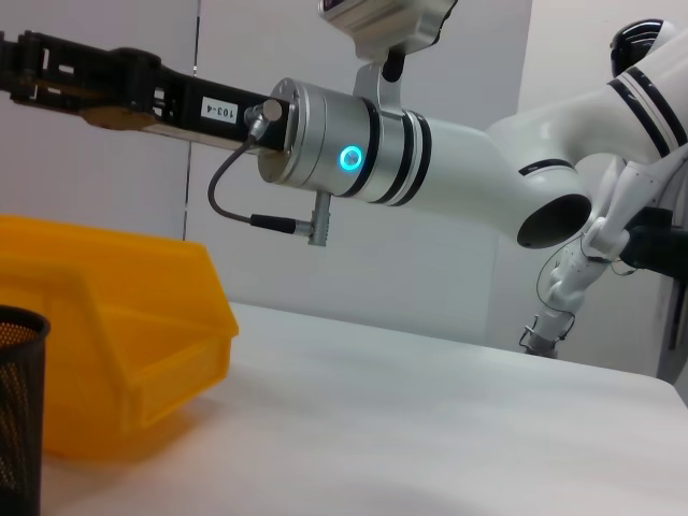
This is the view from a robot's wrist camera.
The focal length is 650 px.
quick check: the spot at (305, 54) or the spot at (664, 317) closer to cam? Use a full sentence. The nearer to the camera, of the spot at (305, 54) and the spot at (664, 317), is the spot at (305, 54).
ok so the spot at (49, 269) and the spot at (453, 395), which one is further away from the camera in this shot
Use a full sentence. Out of the spot at (49, 269) and the spot at (453, 395), the one further from the camera is the spot at (453, 395).
Does the spot at (208, 53) or the spot at (20, 376) sit farther from the camera? Use a full sentence. Measured from the camera, the farther of the spot at (208, 53) and the spot at (20, 376) is the spot at (208, 53).
the camera and the spot at (172, 205) less than 2000 mm apart? True or false? True.
Please estimate how far the spot at (305, 54) lies from the spot at (453, 395). Use a full sentence. The spot at (453, 395) lies at a distance from the spot at (305, 54) of about 450 mm.
The spot at (20, 376) and the spot at (49, 269): distance? Use a full sentence. The straight-line distance between the spot at (20, 376) and the spot at (49, 269) is 98 mm.
